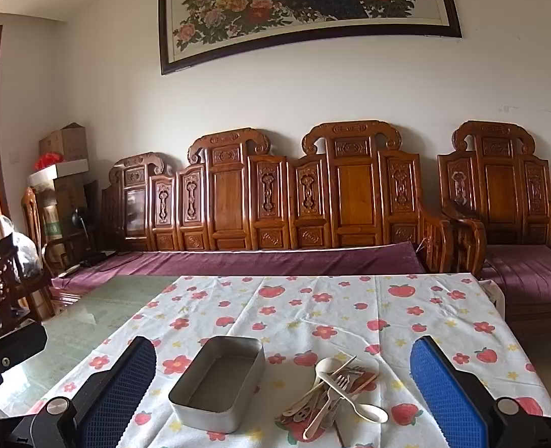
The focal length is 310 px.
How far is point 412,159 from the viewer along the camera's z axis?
57.58 inches

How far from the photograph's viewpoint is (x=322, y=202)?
5.264ft

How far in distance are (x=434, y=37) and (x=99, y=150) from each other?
2.353 meters

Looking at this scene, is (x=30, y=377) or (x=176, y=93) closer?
(x=30, y=377)

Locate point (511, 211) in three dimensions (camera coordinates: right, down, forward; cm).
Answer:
(123.1, -9.9, 128.8)

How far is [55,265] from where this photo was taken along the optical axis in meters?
1.622

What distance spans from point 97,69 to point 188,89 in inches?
36.12

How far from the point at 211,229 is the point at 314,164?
695mm

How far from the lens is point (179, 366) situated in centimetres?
59.3

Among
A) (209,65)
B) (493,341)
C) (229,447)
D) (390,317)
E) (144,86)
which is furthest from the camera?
(144,86)

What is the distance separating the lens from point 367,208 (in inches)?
60.49

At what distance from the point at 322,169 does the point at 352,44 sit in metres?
0.730

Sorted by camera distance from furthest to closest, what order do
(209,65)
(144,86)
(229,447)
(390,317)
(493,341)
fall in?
(144,86) > (209,65) > (390,317) > (493,341) > (229,447)

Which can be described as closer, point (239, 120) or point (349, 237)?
point (349, 237)

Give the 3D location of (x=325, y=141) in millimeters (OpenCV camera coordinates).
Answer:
(260, -438, 1596)

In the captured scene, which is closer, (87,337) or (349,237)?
(87,337)

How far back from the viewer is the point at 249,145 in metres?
1.711

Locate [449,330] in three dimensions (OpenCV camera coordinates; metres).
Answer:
(0.390, 0.232, 0.591)

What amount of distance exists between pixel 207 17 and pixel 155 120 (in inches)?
29.61

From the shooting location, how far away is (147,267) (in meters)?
1.587

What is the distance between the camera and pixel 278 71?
1.606m

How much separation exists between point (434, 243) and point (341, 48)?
1129 mm

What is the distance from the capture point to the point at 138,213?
6.454ft
